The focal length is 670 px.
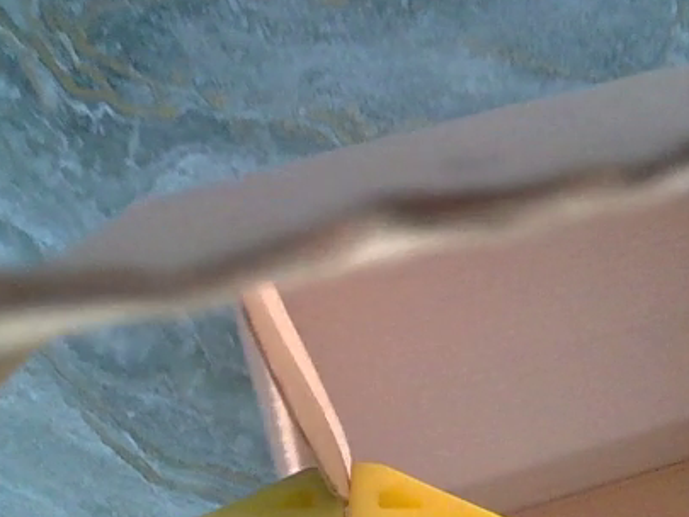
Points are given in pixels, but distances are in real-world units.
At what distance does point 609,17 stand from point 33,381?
0.714ft

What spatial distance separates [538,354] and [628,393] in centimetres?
3.2

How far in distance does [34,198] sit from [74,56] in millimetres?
42

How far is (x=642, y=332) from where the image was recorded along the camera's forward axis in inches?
8.38

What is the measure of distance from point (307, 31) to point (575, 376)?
13.6 cm

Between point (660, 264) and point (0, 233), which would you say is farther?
point (660, 264)

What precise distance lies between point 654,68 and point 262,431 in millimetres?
180

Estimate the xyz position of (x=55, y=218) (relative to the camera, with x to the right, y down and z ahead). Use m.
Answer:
(-0.083, -0.011, 0.189)

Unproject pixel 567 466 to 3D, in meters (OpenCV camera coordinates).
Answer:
(0.070, 0.065, 0.210)

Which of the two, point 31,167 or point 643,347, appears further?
point 643,347

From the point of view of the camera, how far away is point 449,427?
0.680ft

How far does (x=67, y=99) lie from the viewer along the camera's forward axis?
0.189 metres

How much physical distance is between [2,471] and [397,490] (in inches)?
5.98

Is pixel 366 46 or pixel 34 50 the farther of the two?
pixel 366 46

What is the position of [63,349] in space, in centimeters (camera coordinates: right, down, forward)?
(-8.1, 2.6, 19.0)

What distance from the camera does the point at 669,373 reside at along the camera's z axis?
21.2 cm

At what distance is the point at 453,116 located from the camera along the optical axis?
21.5cm

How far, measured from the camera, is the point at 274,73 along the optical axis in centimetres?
20.2

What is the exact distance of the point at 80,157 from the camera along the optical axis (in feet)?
0.623

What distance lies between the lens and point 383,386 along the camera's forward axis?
20.2 centimetres

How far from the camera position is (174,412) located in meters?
0.198
